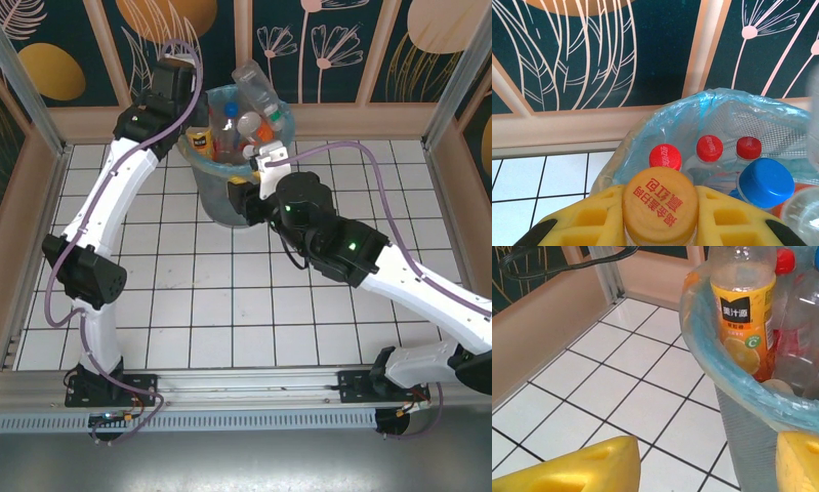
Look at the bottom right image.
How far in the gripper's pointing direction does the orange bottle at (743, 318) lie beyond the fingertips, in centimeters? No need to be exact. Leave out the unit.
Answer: 22
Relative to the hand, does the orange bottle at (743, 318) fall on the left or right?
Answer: right
